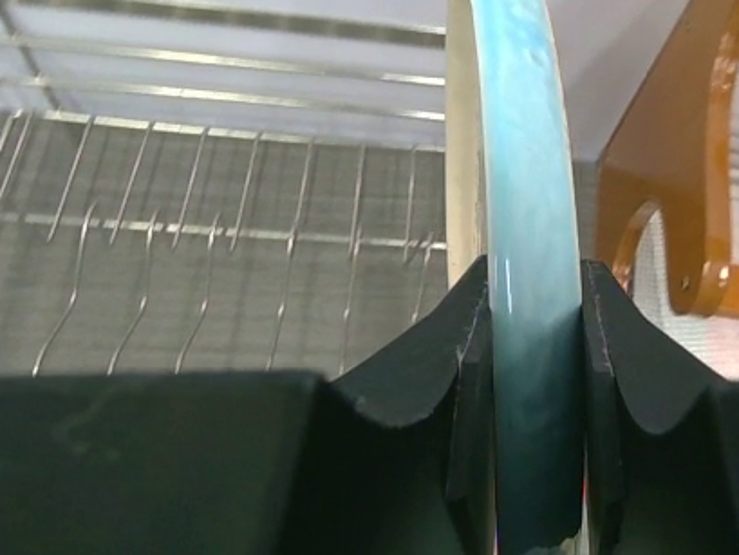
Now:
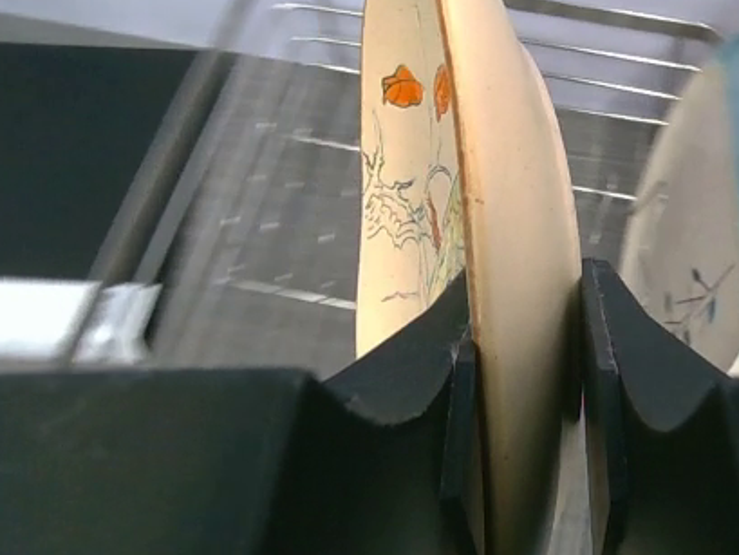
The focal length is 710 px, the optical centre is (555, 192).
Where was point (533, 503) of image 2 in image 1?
on the gripper
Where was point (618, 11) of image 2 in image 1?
[418, 31]
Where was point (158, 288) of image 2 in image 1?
out of view
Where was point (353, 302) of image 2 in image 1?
hidden
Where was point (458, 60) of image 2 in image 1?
moved
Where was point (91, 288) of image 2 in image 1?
out of view
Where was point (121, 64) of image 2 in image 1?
out of view
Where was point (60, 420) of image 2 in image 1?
on the gripper
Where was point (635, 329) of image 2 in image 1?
on the gripper
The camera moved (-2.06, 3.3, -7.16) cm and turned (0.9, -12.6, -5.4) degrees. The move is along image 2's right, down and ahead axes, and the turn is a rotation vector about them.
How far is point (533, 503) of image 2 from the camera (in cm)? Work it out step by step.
Same point in image 1: it moves with the camera, so can't triangulate
Depth ~ 10.3 cm
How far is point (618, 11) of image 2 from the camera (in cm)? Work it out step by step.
Same point in image 1: (418, 31)
Lens distortion: small
With the camera's turn undone = (418, 31) rotated by (-0.9, 12.6, 5.4) degrees = (591, 40)
Shift in y = 40 - 11 = 29 px
Pixels from centre = 40 - 192 = -152 px
Depth = (focal length * move down - pixels from centre * move ahead) / shift = (710 * 3.3 - (-152) * (-7.16)) / 29 = (2343 - 1088.32) / 29 = 1254.68 / 29 = 43.3 cm
